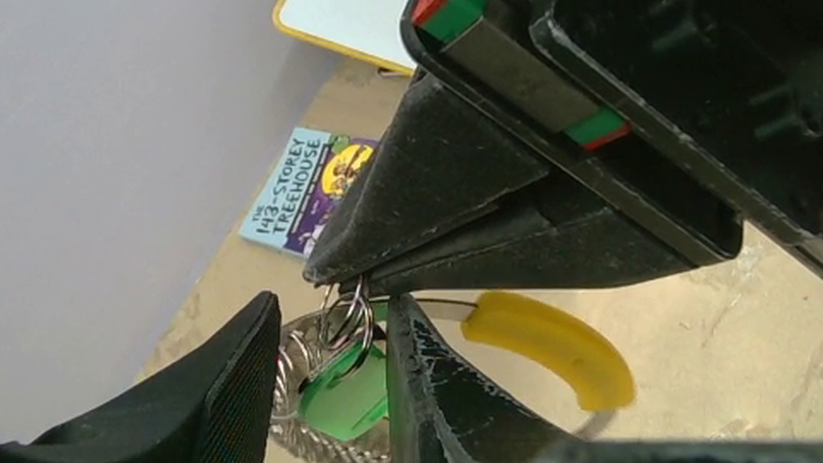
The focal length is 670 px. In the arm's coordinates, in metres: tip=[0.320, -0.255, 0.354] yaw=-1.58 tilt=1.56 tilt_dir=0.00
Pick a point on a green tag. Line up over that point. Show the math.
Green tag: pixel (349, 400)
Where the gripper would land: (340, 315)
Error right in the picture ≈ -0.006 m
Error up in the picture ≈ -0.013 m
Picture right, in the arm's axes = (cos(yaw), sin(yaw)) = (cos(-1.58), sin(-1.58)) = (-0.009, -1.000)
Picture up, in the arm's axes = (-sin(yaw), cos(yaw)) = (1.000, -0.009)
Move = error right × picture right + error up × picture up = -0.006 × (-0.009, -1.000) + (-0.013) × (1.000, -0.009) = (-0.013, 0.006) m
Goal = tip + move = (0.320, -0.255) + (-0.013, 0.006) = (0.307, -0.249) m
Distance to move = √((-0.013)² + 0.006²) = 0.014 m
Lined up already (within 0.02 m)? 0.014 < 0.02, so yes
